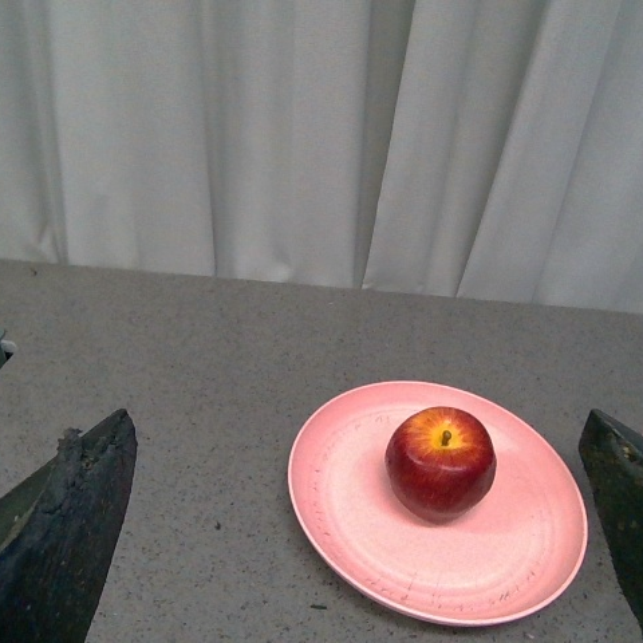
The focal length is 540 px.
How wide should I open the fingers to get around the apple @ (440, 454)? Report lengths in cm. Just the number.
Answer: 8.0
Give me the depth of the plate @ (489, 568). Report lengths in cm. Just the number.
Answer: 38.1
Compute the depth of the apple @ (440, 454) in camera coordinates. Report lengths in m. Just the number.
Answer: 0.376
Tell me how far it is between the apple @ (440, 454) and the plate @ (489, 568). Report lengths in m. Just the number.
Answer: 0.092
